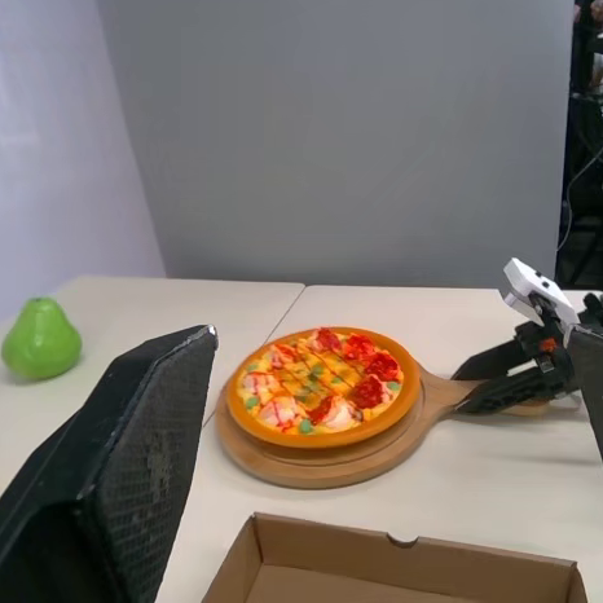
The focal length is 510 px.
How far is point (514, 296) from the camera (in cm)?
38.8
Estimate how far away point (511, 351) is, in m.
0.43
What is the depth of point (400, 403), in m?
0.41
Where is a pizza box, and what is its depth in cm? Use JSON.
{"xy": [282, 560], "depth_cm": 31.2}
